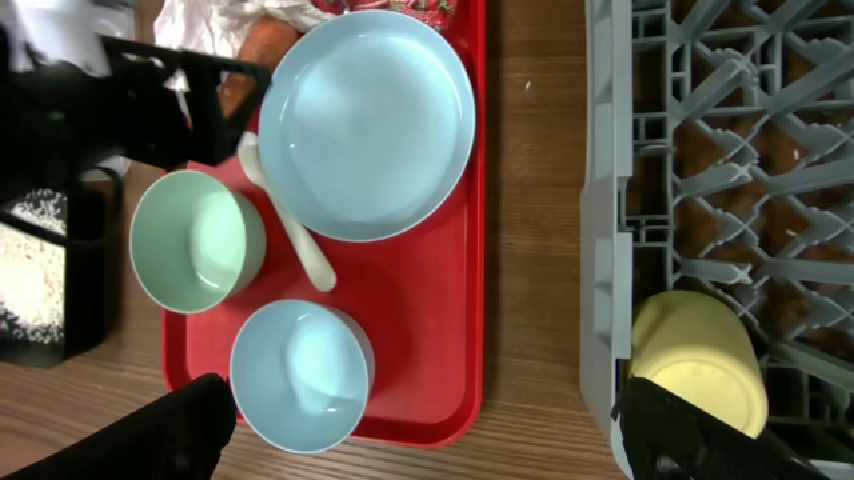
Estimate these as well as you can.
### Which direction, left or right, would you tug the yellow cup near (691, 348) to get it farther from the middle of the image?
right

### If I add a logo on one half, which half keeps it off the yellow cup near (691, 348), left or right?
left

